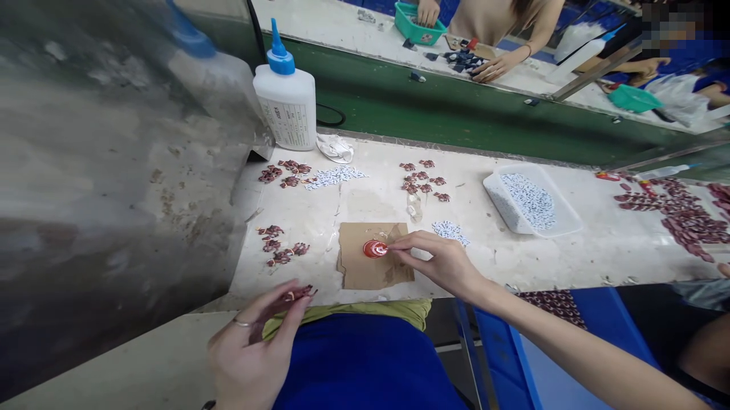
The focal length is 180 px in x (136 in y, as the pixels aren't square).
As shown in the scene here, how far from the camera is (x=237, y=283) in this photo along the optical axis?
25.0 centimetres

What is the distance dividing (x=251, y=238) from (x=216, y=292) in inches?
3.69

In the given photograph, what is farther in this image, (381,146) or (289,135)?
(381,146)

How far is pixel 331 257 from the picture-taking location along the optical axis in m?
0.288

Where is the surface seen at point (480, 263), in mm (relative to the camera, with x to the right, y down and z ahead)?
(234, 147, 345)

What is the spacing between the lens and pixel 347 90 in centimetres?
45.8

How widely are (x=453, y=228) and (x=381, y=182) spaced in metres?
0.190

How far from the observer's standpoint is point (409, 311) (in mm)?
424

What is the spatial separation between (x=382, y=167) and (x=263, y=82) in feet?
0.821

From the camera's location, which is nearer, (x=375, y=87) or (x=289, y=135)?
(x=289, y=135)

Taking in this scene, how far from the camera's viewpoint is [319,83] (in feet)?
1.452

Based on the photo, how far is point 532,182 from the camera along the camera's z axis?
0.428 meters

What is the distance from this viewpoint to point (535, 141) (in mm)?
559

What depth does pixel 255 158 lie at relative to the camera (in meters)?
0.322

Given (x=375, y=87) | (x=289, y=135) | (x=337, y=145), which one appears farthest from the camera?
(x=375, y=87)

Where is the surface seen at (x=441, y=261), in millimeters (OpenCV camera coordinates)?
(100, 91, 220)

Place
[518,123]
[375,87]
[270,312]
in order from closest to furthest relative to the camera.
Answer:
1. [270,312]
2. [375,87]
3. [518,123]

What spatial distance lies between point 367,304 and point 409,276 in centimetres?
18.3

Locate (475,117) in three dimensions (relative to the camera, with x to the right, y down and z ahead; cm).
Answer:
(35.4, -36.3, 54.7)

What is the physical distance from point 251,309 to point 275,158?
303 millimetres

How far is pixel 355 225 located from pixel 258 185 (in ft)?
0.630

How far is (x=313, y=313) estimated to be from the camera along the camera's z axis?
362 millimetres

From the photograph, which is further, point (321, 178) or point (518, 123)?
point (518, 123)
